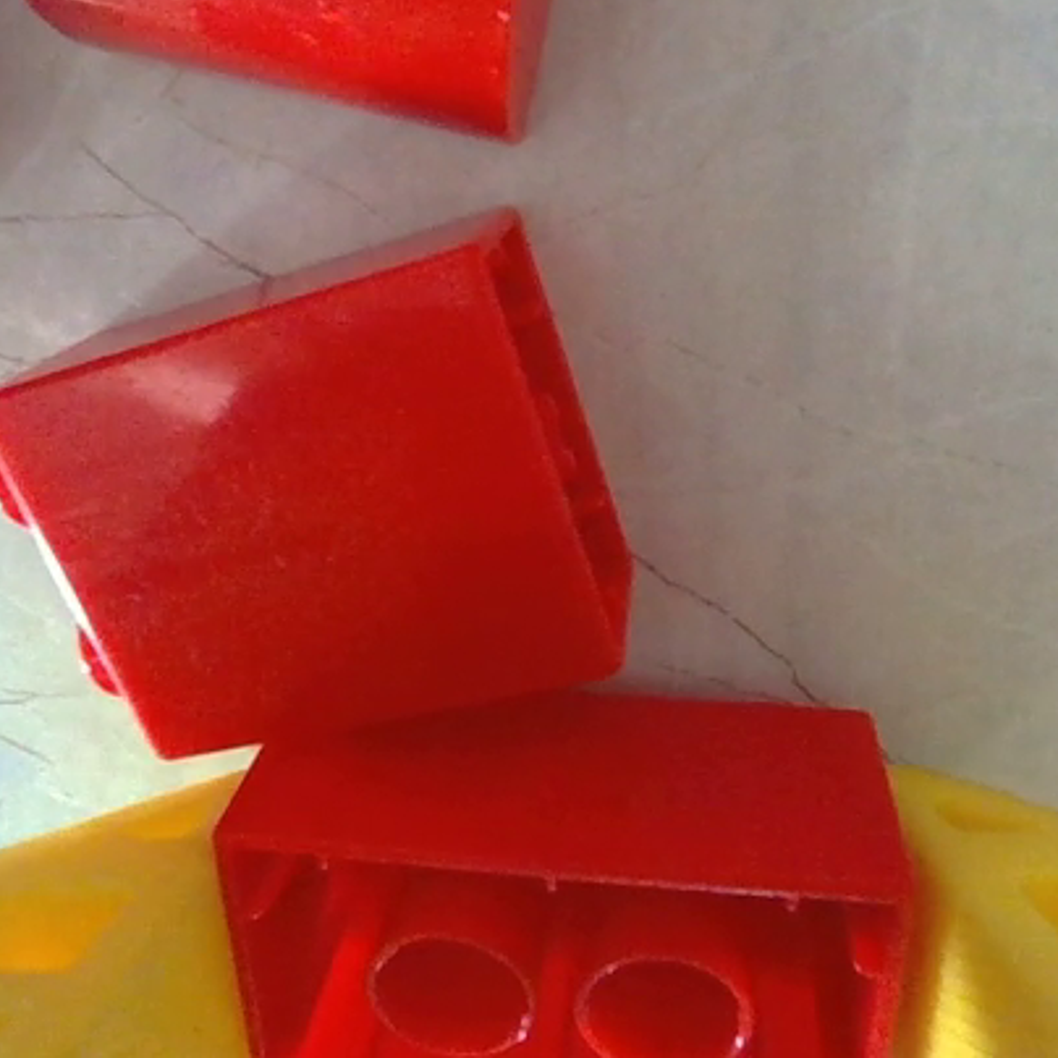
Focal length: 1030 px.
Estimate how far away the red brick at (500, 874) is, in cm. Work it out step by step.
Actual size ≈ 4.9 cm
Edge pixels: (218, 874), (915, 874)
Size in the image = 915 - 218 = 697 px
Distance = focal length × actual size / size in the image = 1030 × 4.9 / 697 = 7.2 cm
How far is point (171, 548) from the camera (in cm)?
7.2
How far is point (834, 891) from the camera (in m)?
0.068
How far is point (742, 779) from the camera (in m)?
0.077
